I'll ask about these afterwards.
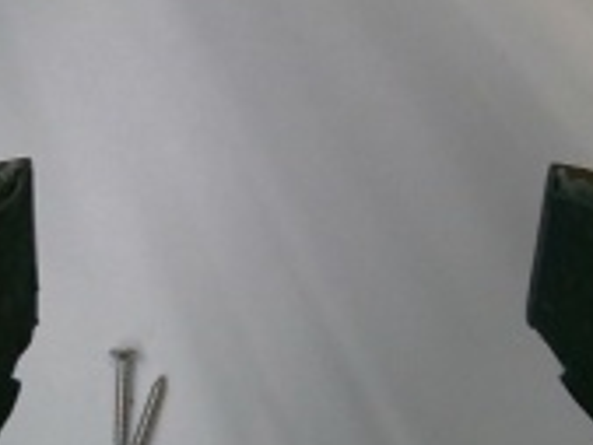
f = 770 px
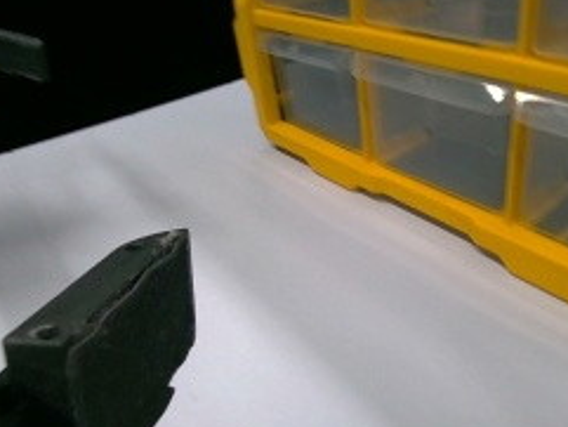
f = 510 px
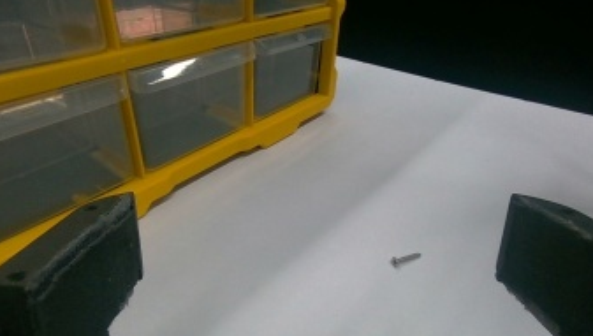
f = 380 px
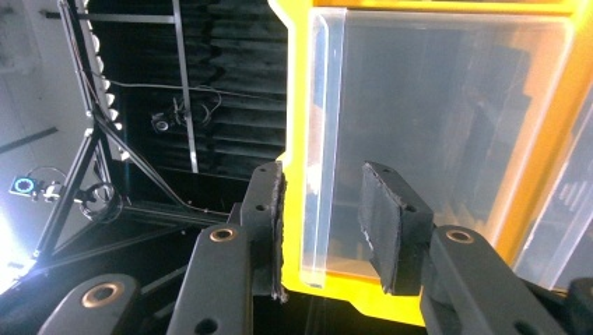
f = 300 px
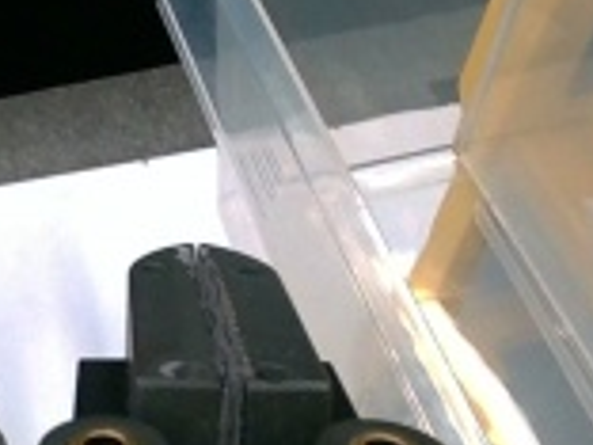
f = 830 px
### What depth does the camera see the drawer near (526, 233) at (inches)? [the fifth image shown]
8.6 inches.

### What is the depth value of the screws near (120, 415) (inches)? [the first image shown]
7.4 inches.

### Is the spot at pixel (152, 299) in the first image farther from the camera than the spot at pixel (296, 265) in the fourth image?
Yes.

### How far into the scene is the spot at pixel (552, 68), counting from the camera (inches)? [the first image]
8.9 inches.

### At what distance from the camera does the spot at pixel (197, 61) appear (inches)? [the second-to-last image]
76.5 inches.

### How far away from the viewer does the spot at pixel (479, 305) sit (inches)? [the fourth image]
2.0 inches.

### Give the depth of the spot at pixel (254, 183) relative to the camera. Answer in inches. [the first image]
8.3 inches.

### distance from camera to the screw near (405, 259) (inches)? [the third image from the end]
10.4 inches.

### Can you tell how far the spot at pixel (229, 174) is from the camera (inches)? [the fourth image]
89.6 inches.

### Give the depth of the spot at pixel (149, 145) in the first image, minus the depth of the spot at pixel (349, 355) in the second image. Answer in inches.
-1.5 inches.

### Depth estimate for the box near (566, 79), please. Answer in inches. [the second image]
8.2 inches.

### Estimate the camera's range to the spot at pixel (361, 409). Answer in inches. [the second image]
8.9 inches.

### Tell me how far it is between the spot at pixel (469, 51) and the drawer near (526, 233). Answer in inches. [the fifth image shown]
1.9 inches.

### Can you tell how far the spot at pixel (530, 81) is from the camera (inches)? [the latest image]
7.7 inches.

